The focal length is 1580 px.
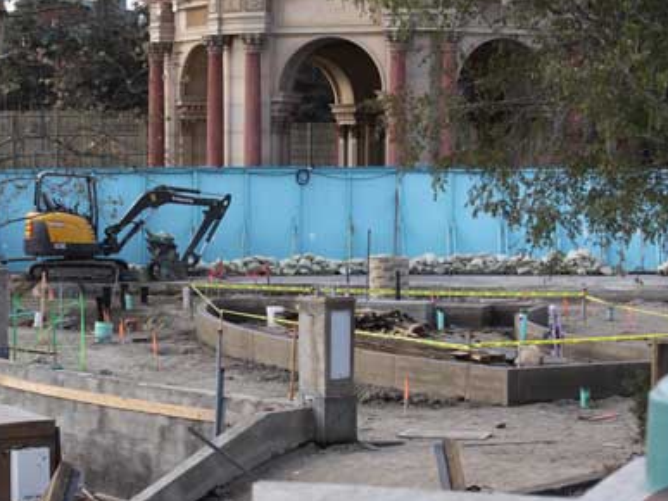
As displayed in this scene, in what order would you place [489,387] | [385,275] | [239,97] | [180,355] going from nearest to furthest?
[489,387]
[180,355]
[385,275]
[239,97]

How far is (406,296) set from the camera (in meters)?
34.4

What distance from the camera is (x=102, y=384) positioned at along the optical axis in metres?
21.8

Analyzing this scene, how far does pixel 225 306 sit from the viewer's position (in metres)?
32.7

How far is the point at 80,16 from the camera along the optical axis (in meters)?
37.9

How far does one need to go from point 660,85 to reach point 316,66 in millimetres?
51411

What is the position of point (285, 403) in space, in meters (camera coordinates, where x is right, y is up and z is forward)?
(-0.57, -1.81, 18.67)

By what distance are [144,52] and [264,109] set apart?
8385 millimetres

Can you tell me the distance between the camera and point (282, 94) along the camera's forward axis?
2064 inches

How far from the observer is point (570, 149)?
17.1 metres

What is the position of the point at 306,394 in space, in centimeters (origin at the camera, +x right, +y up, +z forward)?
(-31, -164, 1793)

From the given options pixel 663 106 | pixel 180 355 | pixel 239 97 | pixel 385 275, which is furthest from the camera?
pixel 239 97

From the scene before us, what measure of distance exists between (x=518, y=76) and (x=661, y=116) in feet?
11.6

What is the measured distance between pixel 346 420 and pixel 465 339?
11.6m

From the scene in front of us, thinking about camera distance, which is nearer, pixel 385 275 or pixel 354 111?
pixel 385 275

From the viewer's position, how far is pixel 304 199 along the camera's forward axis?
149ft

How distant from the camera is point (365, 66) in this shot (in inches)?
2390

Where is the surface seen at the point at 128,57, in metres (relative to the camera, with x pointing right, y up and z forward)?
(-8.94, 8.38, 68.64)

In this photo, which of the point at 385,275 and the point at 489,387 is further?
the point at 385,275

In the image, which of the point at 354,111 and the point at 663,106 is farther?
the point at 354,111

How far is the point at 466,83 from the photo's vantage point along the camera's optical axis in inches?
984

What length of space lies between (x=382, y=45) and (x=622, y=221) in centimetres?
3565

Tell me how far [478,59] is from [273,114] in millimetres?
7627
